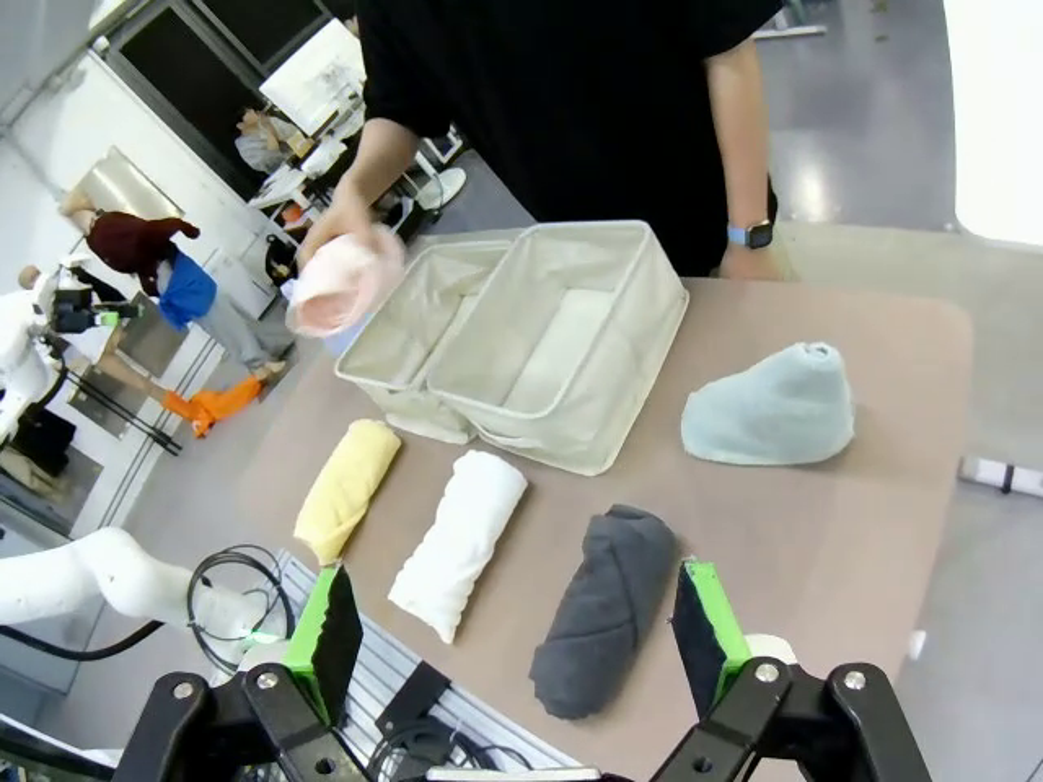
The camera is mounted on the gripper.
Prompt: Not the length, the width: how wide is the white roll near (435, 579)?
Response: 7.8 centimetres

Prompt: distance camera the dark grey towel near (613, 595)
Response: 52.1 centimetres

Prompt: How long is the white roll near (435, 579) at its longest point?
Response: 20.4 centimetres

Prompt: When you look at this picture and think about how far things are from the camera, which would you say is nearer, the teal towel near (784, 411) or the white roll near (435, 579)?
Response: the teal towel

